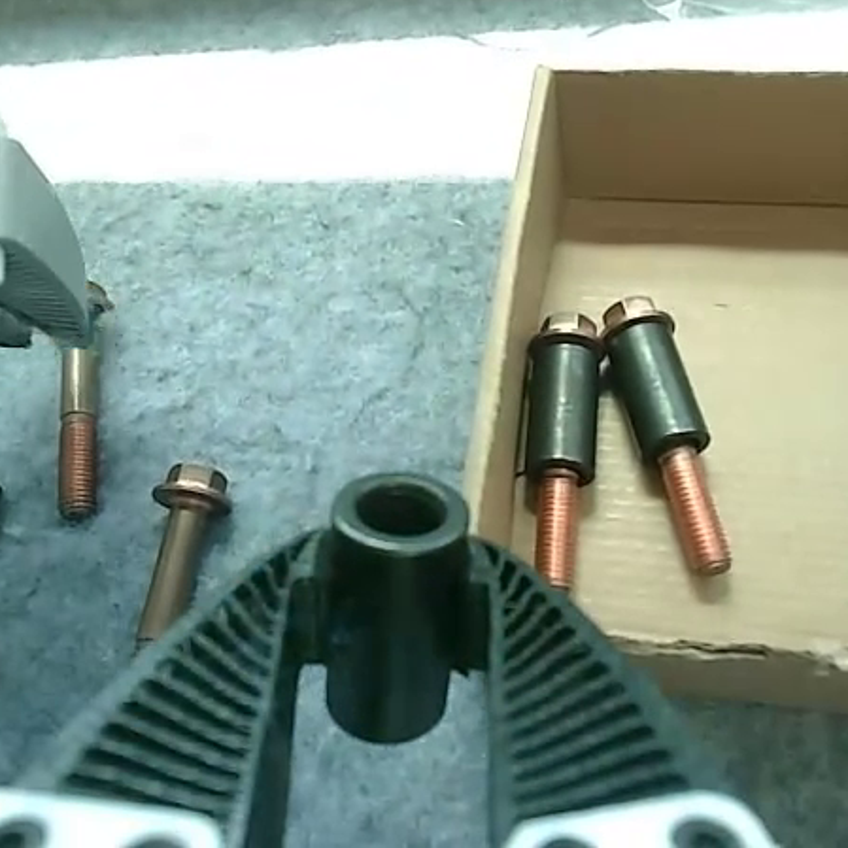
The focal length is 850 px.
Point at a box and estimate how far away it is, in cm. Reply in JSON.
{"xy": [822, 225], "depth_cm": 25.8}
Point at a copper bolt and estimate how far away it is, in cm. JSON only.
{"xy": [80, 361], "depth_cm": 25.2}
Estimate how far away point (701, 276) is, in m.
0.254
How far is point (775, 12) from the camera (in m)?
0.314
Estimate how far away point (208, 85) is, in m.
0.330
